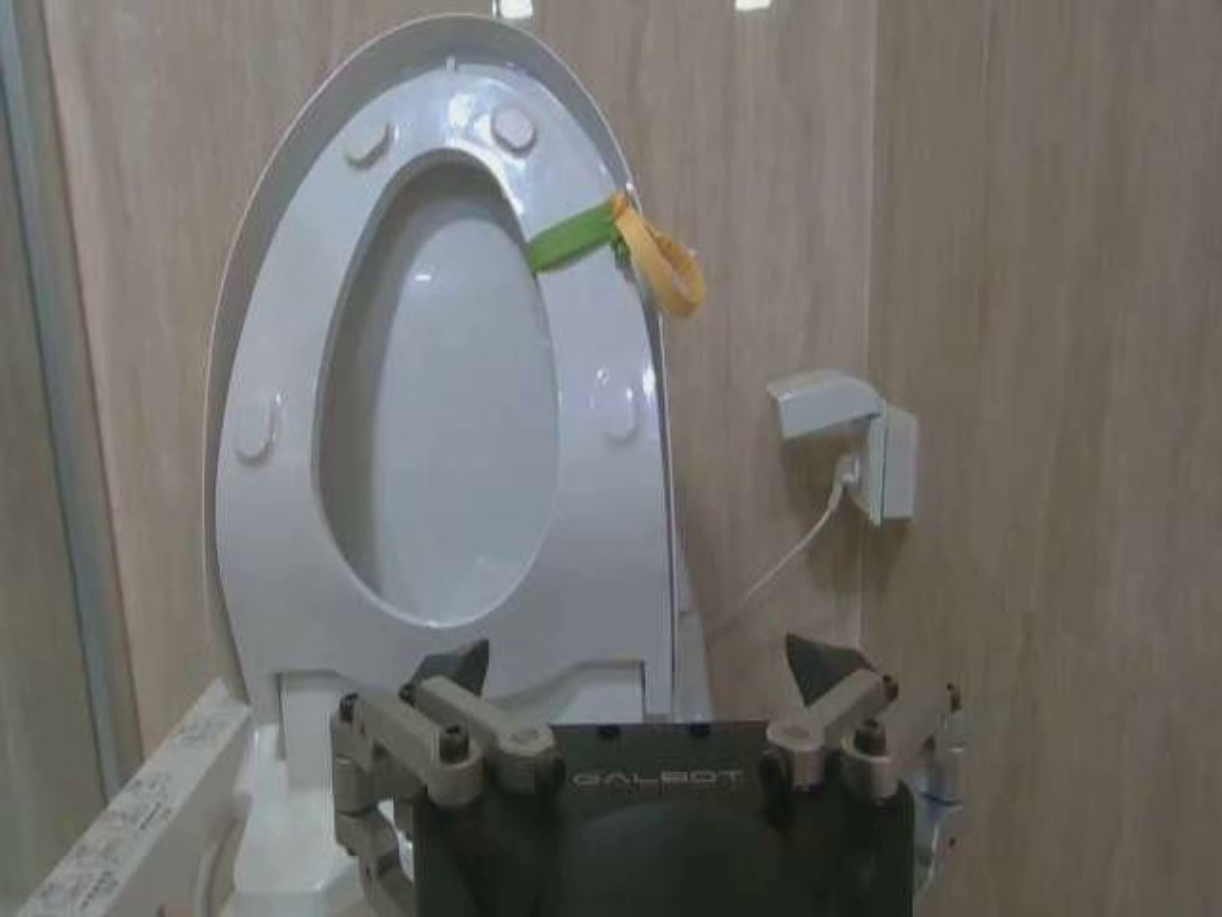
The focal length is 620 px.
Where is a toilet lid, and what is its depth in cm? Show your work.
Location: (434, 467)
Opposite edges: (210, 367), (659, 365)
Size in the image = √((659 − 210)² + (367 − 365)²) = 449 px
Physical size ≈ 36.6 cm
Distance = focal length × physical size / size in the image = 620 × 36.6 / 449 = 50.5 cm
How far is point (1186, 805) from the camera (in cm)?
40.3
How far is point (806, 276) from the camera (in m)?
0.782
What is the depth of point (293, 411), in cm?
49.1
